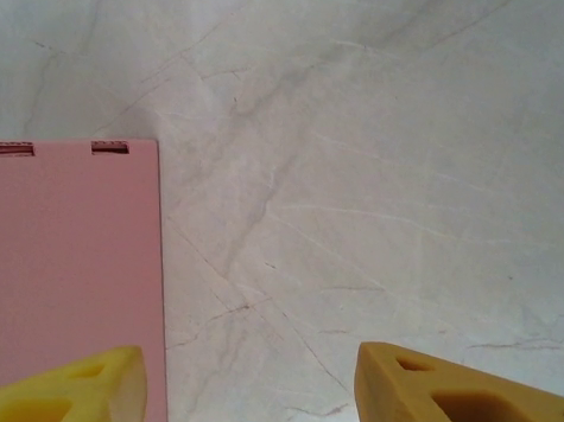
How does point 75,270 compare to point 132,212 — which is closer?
point 75,270

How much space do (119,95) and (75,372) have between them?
185 millimetres

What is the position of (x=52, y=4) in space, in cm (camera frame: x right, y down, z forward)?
(-13.2, -12.0, 25.4)

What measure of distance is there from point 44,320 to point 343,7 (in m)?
0.162

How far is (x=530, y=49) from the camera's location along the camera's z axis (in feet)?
0.454

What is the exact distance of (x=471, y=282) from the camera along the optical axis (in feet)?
0.506

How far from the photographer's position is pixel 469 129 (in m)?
0.149

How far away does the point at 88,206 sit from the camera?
0.188 m

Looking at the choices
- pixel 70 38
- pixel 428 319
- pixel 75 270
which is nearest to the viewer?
pixel 428 319

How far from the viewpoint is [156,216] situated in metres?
0.222

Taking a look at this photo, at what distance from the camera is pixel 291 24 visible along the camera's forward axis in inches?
6.96

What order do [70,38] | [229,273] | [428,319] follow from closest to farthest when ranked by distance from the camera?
[428,319], [229,273], [70,38]

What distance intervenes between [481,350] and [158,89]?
0.171 metres

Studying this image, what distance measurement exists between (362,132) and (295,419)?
120 mm

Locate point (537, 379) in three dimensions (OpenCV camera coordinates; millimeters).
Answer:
(76, 51, 148)

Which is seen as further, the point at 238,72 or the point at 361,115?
the point at 238,72

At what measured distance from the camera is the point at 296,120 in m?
0.180

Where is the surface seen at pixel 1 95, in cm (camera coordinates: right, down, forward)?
(-18.7, -7.7, 29.3)

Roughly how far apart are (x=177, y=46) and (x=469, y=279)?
15.4 cm

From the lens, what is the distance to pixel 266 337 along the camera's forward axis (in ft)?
0.653

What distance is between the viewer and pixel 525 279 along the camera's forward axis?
146 mm

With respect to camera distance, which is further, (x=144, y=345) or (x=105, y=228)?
(x=144, y=345)

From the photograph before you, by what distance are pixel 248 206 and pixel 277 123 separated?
0.121ft
